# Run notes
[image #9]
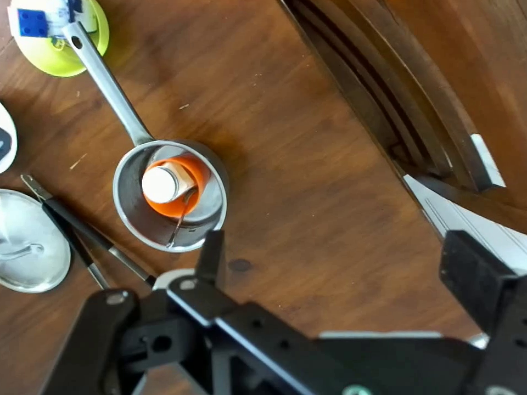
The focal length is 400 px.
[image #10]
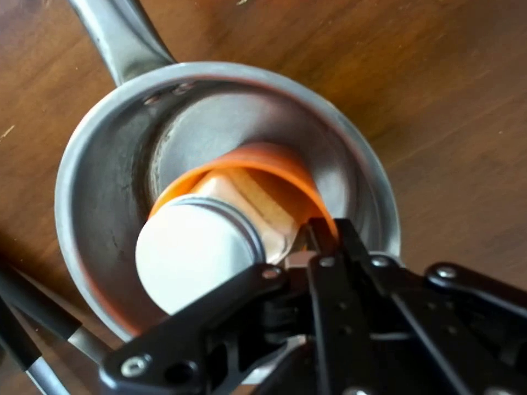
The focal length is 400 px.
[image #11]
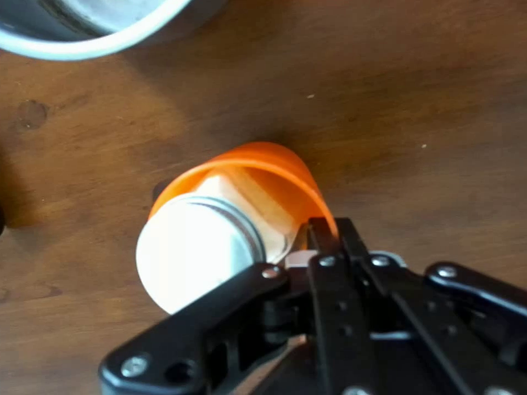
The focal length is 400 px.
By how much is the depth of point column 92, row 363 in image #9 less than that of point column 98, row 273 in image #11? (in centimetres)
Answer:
19.0 cm.
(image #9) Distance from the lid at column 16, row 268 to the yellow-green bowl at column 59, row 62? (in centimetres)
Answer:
37.7 cm.
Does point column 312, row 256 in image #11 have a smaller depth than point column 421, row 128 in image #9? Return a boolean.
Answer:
True
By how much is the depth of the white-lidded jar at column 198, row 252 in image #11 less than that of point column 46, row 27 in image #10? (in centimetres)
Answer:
10.0 cm.
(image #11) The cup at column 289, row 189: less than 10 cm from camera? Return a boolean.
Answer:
False
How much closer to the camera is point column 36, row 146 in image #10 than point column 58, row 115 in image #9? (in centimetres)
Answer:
32.7 cm.
